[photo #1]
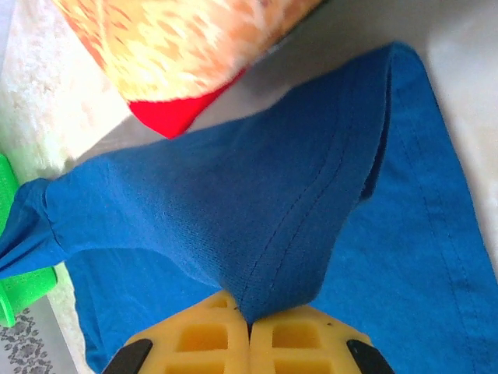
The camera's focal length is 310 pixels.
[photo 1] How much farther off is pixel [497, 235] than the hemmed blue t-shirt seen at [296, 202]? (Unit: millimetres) Around 25 millimetres
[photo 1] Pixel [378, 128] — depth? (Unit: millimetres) Around 124 millimetres
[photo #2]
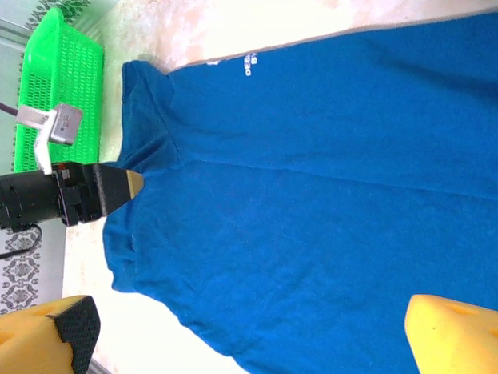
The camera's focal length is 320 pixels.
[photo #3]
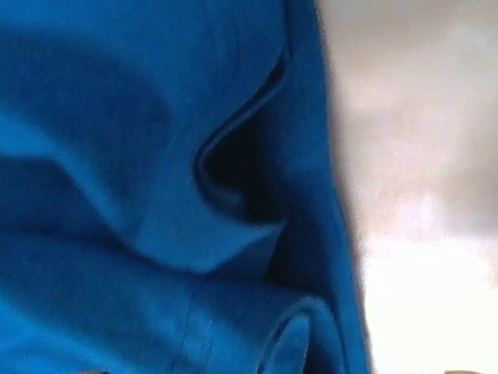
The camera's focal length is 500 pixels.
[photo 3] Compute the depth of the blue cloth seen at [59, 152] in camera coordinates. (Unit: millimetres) Around 128 millimetres
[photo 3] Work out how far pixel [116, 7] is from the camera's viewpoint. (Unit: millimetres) Around 116 millimetres
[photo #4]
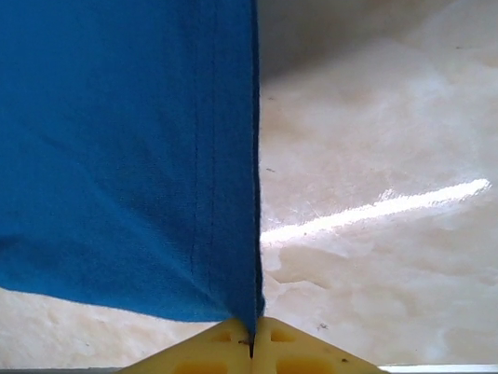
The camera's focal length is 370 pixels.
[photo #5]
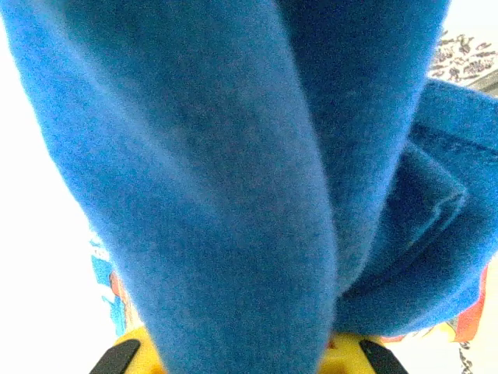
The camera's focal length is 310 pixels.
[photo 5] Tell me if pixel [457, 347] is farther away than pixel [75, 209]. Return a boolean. True
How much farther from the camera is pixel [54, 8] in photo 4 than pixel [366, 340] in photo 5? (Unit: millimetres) 102 millimetres
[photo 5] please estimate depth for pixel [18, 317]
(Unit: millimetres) Around 250 millimetres
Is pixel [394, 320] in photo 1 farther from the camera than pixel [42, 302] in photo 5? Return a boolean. False
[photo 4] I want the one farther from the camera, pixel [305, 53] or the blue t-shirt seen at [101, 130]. The blue t-shirt seen at [101, 130]
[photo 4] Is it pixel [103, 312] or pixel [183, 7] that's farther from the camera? Pixel [103, 312]
